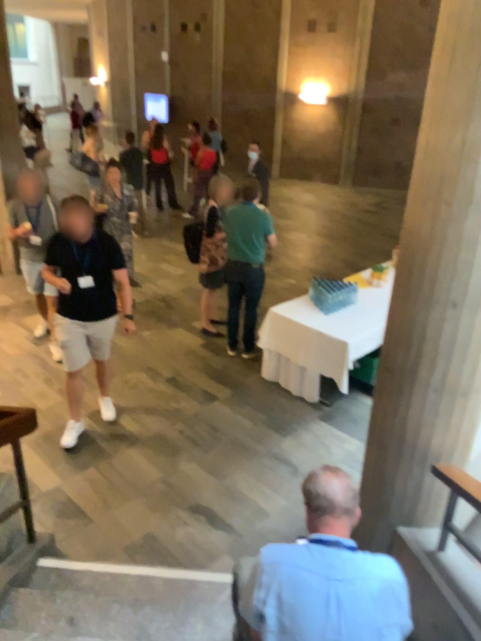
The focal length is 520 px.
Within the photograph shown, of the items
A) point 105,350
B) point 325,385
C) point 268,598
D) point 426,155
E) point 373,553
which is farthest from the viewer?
point 325,385

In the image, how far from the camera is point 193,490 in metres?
3.58

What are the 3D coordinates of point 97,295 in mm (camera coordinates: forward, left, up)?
(3881, 1052, 134)

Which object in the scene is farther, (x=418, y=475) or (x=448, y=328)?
(x=418, y=475)

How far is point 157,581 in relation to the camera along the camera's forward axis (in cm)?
267

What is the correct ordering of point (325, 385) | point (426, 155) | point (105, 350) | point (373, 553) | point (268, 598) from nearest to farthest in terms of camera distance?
point (268, 598), point (426, 155), point (373, 553), point (105, 350), point (325, 385)

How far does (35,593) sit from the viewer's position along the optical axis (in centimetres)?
256

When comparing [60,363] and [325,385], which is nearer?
[60,363]

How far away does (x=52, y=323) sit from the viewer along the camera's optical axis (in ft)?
12.9

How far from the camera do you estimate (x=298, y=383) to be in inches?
184

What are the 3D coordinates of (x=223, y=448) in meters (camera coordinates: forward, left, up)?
(3.99, 0.13, -1.03)

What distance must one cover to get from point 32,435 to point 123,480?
84cm

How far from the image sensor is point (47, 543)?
9.83ft

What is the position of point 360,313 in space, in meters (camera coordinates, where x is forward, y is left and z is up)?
(4.69, -1.09, 0.00)

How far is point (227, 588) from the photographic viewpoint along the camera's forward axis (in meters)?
2.65

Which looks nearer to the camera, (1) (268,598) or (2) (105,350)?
(1) (268,598)

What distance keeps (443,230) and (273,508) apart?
2.19 meters

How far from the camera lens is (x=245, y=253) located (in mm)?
4918

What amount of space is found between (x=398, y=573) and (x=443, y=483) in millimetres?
603

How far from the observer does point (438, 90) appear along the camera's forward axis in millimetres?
1999

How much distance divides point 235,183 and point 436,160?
3023mm

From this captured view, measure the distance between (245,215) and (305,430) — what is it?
6.58ft

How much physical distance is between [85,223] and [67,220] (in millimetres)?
143
